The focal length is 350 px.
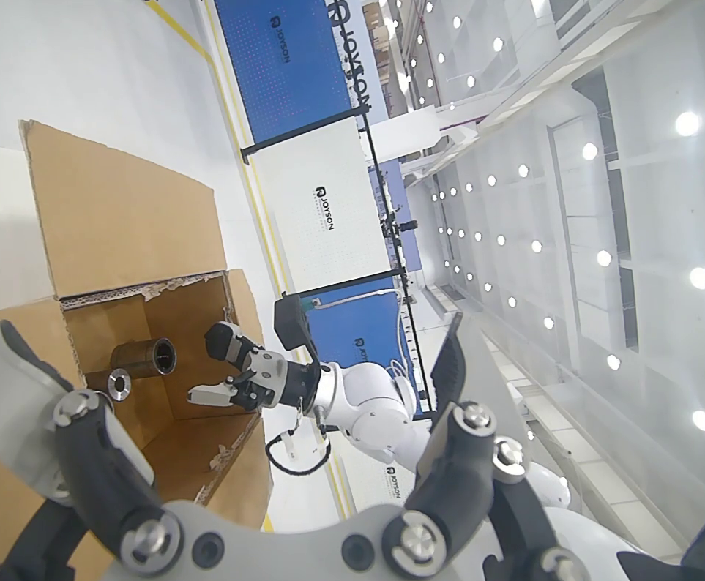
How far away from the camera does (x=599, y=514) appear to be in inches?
190.64

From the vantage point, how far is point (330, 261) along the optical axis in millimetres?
3207

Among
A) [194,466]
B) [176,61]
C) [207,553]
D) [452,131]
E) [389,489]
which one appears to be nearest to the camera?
[207,553]

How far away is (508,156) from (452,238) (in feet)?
5.95

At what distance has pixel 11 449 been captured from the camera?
2.44 inches

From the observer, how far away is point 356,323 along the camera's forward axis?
10.992 ft

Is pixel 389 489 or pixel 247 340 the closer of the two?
pixel 247 340

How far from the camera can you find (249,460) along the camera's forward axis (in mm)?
441

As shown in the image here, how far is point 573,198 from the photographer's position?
5.60 m

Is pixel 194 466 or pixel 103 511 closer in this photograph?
pixel 103 511

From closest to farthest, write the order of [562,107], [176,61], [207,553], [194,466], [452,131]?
[207,553] < [194,466] < [176,61] < [562,107] < [452,131]

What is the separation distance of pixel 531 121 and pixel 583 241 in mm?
2028

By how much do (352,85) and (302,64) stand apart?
445 millimetres

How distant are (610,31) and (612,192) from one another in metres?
1.89

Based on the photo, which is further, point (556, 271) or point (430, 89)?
point (430, 89)

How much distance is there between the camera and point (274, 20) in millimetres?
2801

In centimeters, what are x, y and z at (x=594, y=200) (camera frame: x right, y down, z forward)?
(324.7, -120.9, 528.6)

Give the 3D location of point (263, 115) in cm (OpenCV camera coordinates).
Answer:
(-75.1, -150.9, 296.9)

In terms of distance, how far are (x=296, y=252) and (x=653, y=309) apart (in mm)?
4492

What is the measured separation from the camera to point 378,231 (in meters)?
3.12

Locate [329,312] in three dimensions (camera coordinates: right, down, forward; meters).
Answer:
(-0.214, 0.212, 3.357)

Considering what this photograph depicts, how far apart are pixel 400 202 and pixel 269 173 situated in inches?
139.60

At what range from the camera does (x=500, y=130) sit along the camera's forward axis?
665.5 centimetres
